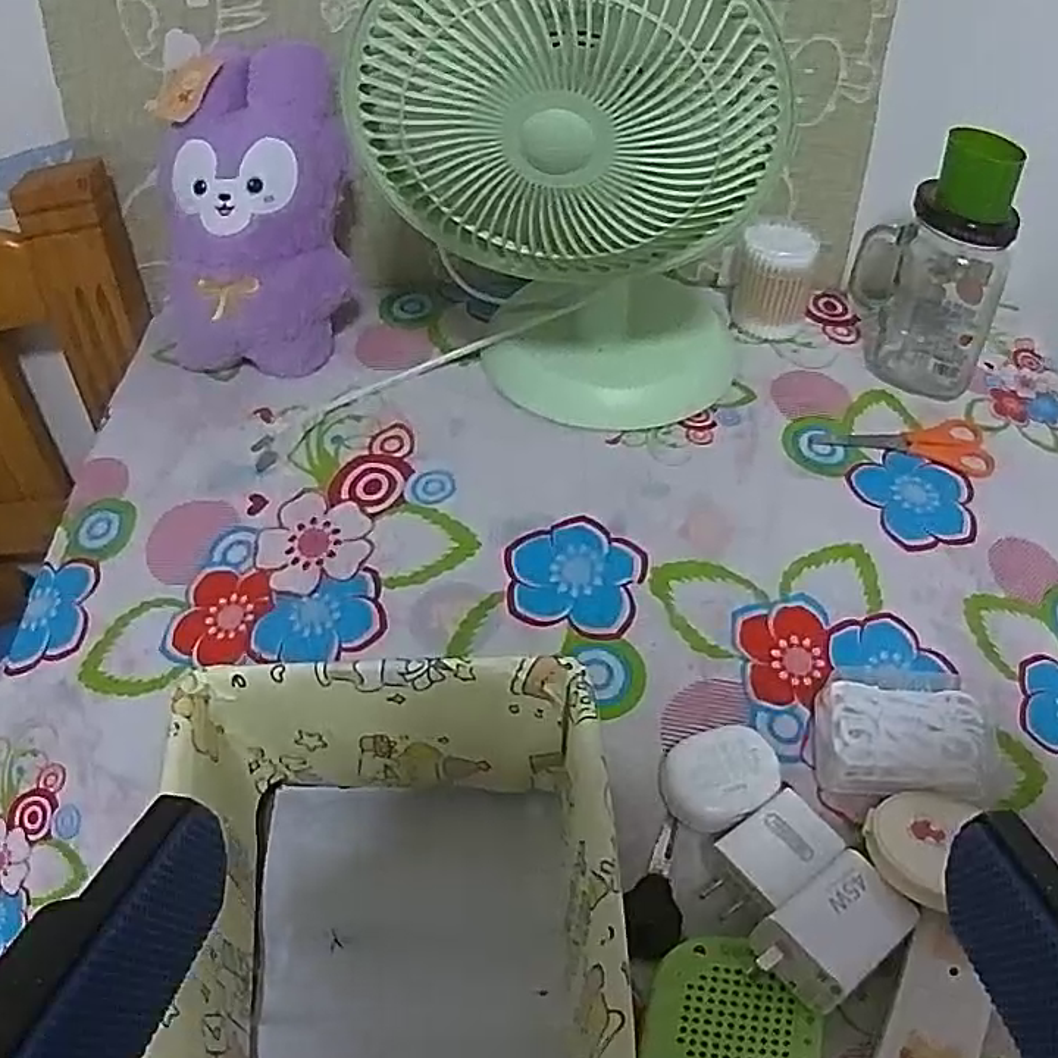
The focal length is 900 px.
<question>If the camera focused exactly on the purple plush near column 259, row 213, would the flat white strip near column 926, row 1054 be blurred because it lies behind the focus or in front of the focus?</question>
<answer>in front of the focus</answer>
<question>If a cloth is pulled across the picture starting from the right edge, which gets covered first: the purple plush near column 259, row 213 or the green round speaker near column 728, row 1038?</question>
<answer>the green round speaker</answer>
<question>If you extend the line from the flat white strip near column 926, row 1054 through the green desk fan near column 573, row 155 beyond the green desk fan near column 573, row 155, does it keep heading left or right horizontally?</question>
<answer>left</answer>
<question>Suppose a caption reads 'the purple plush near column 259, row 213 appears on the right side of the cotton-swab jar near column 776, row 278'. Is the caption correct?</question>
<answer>no</answer>
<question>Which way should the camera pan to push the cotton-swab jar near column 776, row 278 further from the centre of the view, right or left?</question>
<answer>left</answer>
